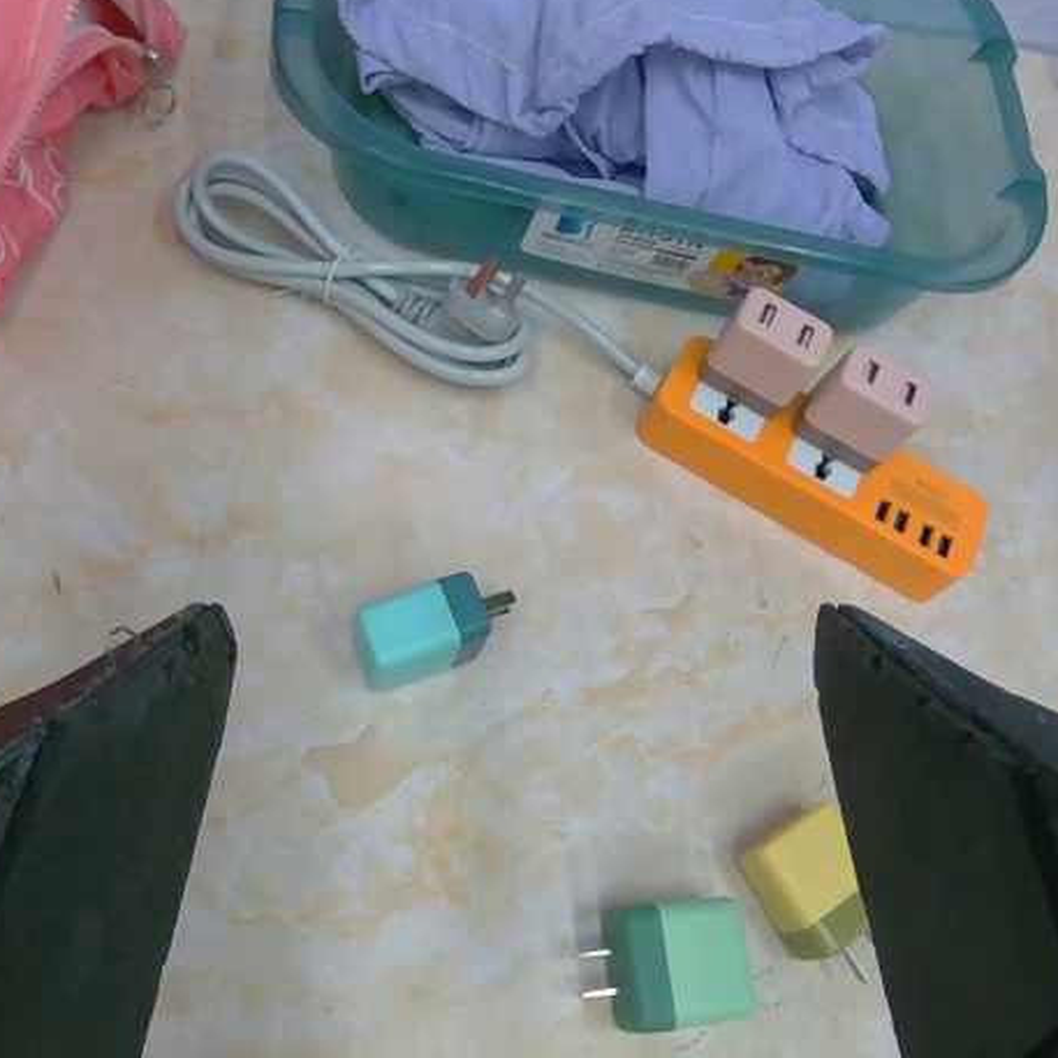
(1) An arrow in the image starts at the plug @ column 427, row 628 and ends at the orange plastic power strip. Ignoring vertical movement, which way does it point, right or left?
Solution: right
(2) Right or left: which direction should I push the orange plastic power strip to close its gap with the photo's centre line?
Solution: left
